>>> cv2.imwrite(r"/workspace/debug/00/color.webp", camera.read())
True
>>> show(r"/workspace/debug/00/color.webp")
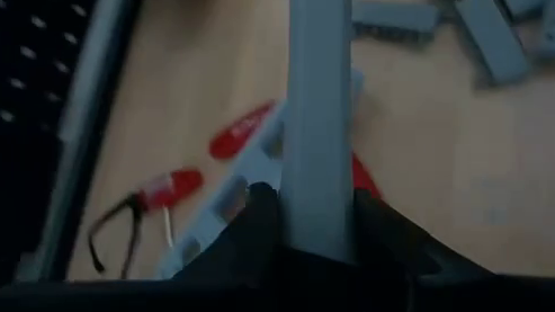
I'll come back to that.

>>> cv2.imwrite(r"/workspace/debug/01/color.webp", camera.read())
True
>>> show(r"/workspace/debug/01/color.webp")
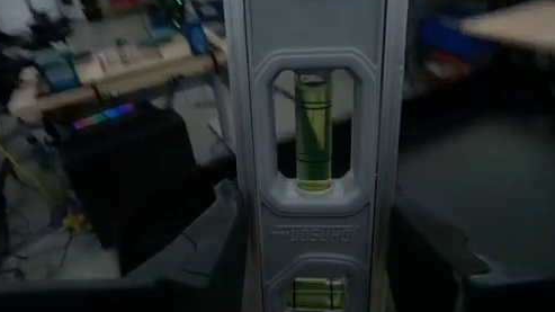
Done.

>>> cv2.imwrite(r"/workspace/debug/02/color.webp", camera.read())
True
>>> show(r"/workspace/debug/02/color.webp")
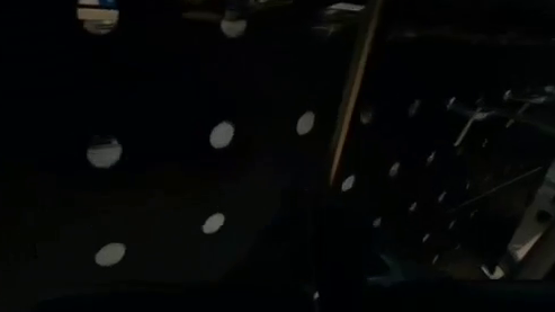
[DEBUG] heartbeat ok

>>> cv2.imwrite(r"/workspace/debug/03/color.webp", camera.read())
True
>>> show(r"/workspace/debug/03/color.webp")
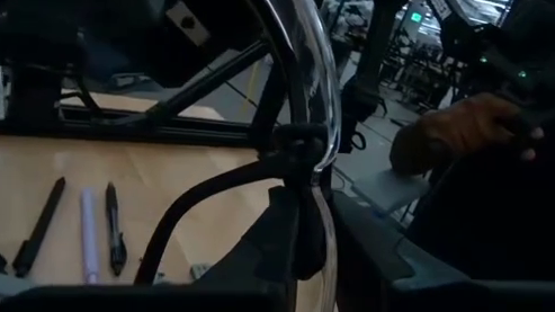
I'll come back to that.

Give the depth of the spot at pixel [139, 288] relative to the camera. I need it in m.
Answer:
0.036 m
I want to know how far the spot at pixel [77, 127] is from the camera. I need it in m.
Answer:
0.480 m
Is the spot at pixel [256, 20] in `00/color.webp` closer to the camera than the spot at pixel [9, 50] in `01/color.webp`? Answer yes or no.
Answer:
yes
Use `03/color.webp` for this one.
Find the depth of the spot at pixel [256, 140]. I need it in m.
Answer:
0.676 m
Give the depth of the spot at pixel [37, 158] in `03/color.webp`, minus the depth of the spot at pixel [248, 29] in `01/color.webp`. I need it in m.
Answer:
0.337 m
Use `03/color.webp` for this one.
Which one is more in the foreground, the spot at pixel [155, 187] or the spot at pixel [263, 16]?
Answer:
the spot at pixel [263, 16]
